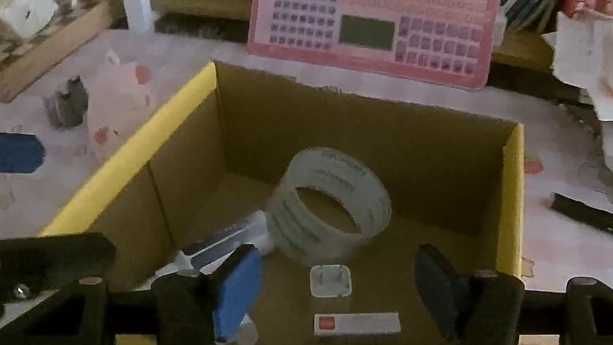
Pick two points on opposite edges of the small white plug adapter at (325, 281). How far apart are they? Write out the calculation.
Actual size ≈ 2.8 cm
Edges: (309, 281), (352, 281)
Size in pixels = 352 - 309 = 43 px
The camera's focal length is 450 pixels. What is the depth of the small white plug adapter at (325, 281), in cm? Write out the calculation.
Distance from the camera = focal length · actual size / size in pixels = 450 · 2.8 / 43 = 29.3 cm
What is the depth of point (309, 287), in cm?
31.0
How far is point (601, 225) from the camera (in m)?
0.351
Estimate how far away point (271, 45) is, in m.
0.567
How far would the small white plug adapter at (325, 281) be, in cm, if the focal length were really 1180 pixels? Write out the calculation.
Distance from the camera = focal length · actual size / size in pixels = 1180 · 2.8 / 43 = 76.8 cm
